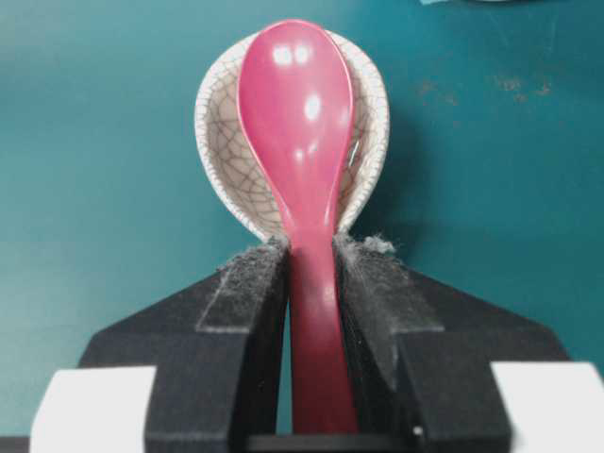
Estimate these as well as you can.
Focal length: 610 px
<question>Quick one: depth of the spot at [47, 360]?</question>
<answer>20.2 cm</answer>
<question>Range to the spot at [267, 223]?</question>
<answer>20.2 cm</answer>
<question>Which has the lower depth value, the spot at [15, 116] or the spot at [370, 96]?</question>
<answer>the spot at [370, 96]</answer>
<question>what depth is the spot at [468, 220] at</question>
<answer>21.5 cm</answer>
<question>What's farther from the viewpoint: the spot at [72, 316] or the spot at [87, 158]?</question>
<answer>the spot at [87, 158]</answer>
<question>Estimate how far the spot at [267, 223] lies from the spot at [15, 116] in the physical scene.</question>
<answer>13.1 cm</answer>
